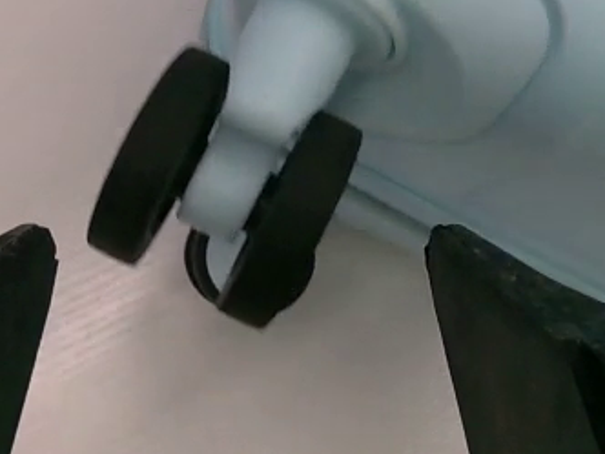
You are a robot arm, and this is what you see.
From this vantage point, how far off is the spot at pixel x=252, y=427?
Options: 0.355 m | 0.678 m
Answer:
0.355 m
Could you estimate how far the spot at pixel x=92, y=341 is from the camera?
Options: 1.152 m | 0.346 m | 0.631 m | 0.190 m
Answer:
0.346 m
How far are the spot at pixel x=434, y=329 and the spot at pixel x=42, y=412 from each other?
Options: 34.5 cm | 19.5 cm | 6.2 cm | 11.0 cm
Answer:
19.5 cm
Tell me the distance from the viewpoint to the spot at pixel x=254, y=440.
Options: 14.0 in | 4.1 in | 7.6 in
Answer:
14.0 in
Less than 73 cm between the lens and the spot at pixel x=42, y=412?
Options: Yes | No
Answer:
Yes
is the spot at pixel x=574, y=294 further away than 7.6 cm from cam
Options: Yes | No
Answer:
Yes
